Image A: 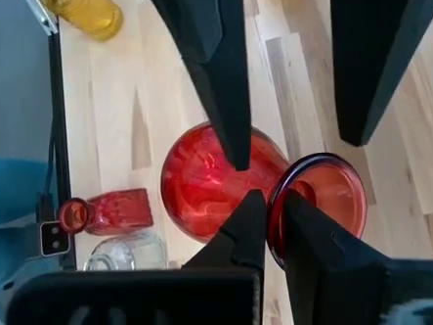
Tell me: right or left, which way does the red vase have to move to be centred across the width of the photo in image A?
right
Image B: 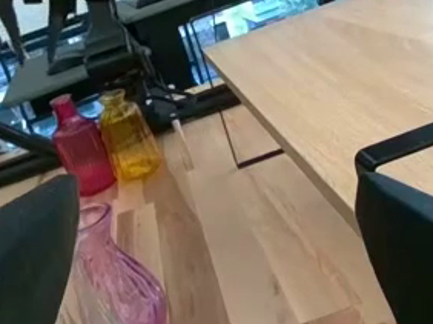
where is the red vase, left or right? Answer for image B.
left
